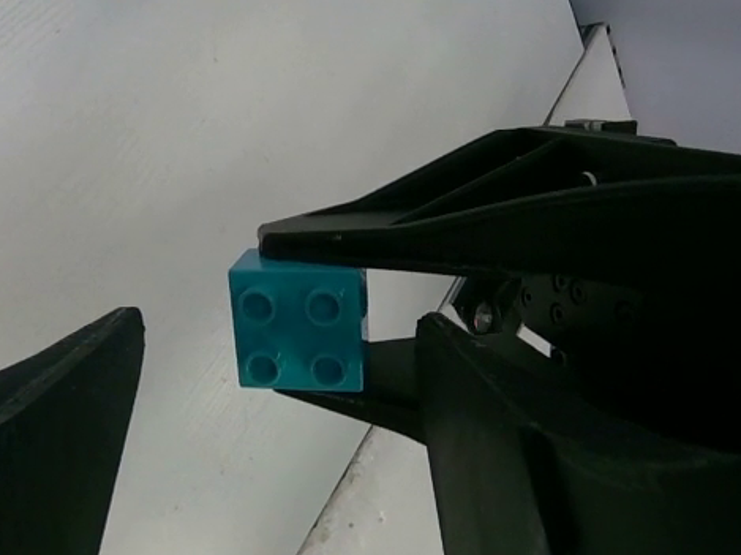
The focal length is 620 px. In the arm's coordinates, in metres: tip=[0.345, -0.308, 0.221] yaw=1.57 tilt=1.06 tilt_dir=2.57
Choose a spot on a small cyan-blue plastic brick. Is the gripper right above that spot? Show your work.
Small cyan-blue plastic brick: pixel (299, 326)
Spot straight below the gripper: (274, 323)
Gap right in the picture ≈ 0.002 m
Gap up in the picture ≈ 0.000 m
Picture right, in the arm's axes = (cos(yaw), sin(yaw)) = (cos(1.57), sin(1.57)) = (0.001, 1.000)
Picture up, in the arm's axes = (-sin(yaw), cos(yaw)) = (-1.000, 0.001)
Move = gap right · picture right + gap up · picture up = 0.002 · (0.001, 1.000) + 0.000 · (-1.000, 0.001) = (0.000, 0.002) m
Target = tip + move = (0.345, -0.308) + (0.000, 0.002) = (0.345, -0.306) m
Distance to move = √(0.000² + 0.002²) = 0.002 m
Lined up (within 0.02 m)? 0.002 < 0.02, so yes
